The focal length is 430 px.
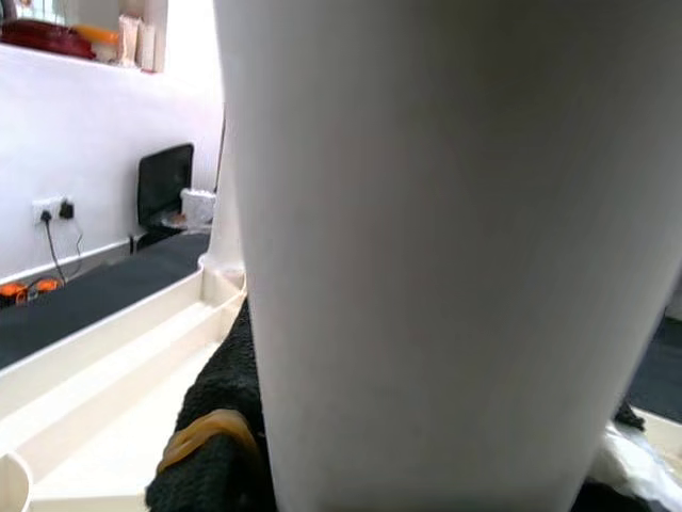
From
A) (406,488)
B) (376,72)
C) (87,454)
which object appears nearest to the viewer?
(376,72)

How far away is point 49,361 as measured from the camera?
0.271m

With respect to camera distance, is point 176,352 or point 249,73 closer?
point 249,73

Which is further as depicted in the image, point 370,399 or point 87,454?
point 87,454

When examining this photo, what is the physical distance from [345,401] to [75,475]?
231mm

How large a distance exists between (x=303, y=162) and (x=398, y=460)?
0.047 metres

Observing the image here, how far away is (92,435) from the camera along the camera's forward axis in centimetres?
24.6

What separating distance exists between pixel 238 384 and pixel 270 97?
0.048 meters

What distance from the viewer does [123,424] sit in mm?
261

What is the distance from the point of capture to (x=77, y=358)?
28.6 cm

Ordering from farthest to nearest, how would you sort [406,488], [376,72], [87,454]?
[87,454] → [406,488] → [376,72]

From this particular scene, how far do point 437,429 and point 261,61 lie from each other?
0.054 m

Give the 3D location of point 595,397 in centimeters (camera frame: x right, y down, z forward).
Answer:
(3.6, 2.1, 6.2)

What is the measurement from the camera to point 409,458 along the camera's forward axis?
0.066 metres

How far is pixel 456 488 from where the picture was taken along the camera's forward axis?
2.63 inches

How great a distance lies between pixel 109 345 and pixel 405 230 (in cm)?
31.9

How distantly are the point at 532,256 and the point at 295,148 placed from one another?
0.030m

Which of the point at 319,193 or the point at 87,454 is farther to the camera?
the point at 87,454

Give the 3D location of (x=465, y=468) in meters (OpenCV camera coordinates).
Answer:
(0.019, 0.033, 0.065)

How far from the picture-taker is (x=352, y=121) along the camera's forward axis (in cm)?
4.7

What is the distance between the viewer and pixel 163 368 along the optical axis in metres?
0.303

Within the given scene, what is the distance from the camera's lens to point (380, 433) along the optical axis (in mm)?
65

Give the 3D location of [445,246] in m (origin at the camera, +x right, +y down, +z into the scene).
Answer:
(0.012, -0.001, 0.049)
